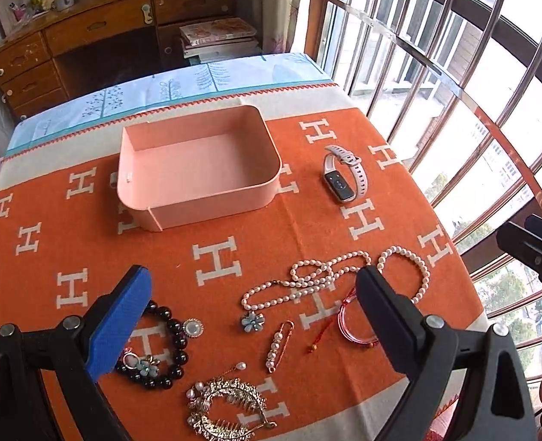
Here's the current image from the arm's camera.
**Taking depth into account, what's the distance between the surface at [372, 196] and the gold hair comb at [227, 409]? [millimetres] Roughly is fine.**
294 mm.

**Taking depth into account, what's the distance between the orange H-patterned cloth at [219, 258] and the pearl pin at [279, 342]? [millimetres] Roughly is fine.**
105 mm.

**Taking depth into account, what's the distance between the empty pink box at [198, 167] and the surface at [220, 155]? [millimetres] Roughly is fine.**
34 mm.

**Taking depth into account, what's the distance between the surface at [137, 394] and the wooden desk at [112, 31]? [millimetres] Roughly is fine.**
1197 mm.

**Taking depth into account, what's the distance between the surface at [107, 40] and the surface at [351, 10]? [millimetres] Roughly is fine.**
1072 mm.

**Taking depth into account, what's the distance between the surface at [140, 88] and the surface at [175, 331]? [millimetres] Roughly is fine.**
415 mm.

**i need the depth for the gold hair comb at [227, 409]
[millimetres] Roughly is fine.**
197 mm.

**Looking at this photo, would you say the surface at [351, 10] is nearer to the camera than the wooden desk at [112, 31]? Write 1 for yes and 0 for no.**
1

